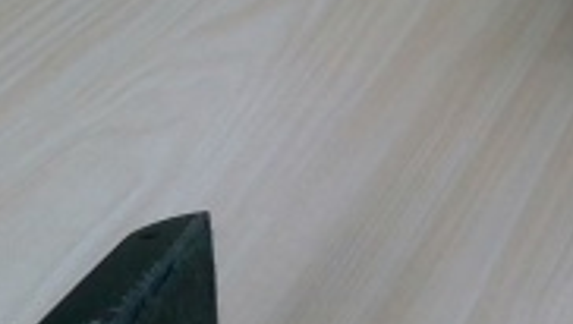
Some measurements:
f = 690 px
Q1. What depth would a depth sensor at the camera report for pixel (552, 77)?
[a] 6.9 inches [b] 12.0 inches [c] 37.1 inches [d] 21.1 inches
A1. [b]

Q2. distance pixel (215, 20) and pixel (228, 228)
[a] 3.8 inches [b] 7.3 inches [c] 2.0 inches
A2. [a]

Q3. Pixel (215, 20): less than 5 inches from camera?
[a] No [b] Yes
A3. [a]

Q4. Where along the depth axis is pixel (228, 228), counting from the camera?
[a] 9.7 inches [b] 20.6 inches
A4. [a]

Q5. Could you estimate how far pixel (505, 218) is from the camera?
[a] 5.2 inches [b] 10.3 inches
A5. [b]

